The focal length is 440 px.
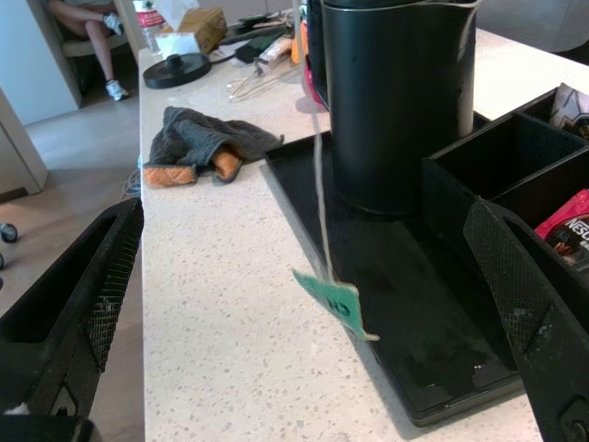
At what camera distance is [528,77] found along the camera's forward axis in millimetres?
593

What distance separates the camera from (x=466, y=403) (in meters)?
0.26

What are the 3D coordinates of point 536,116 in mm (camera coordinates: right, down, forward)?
(194, -84, 362)

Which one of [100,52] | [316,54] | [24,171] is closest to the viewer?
[316,54]

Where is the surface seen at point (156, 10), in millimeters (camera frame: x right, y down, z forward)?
(-279, -426, 878)

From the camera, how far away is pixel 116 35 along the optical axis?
3529 mm

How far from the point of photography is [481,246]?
4.43 inches

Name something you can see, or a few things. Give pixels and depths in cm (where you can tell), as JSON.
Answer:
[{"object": "black tray", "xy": [414, 336], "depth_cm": 30.6}, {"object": "small teal tag", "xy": [336, 302]}, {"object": "kettle", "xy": [398, 91], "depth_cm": 34.6}]

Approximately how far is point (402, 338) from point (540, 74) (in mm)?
470

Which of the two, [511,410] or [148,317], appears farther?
[148,317]

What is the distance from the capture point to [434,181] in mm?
351

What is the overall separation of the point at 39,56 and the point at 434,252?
12.395 feet

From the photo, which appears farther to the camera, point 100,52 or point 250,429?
point 100,52

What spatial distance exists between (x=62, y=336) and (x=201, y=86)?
2.575 feet

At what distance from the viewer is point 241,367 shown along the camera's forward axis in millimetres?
314

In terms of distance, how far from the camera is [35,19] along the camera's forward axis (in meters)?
3.14

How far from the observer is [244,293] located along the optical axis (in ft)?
1.22

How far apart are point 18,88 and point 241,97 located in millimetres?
3422
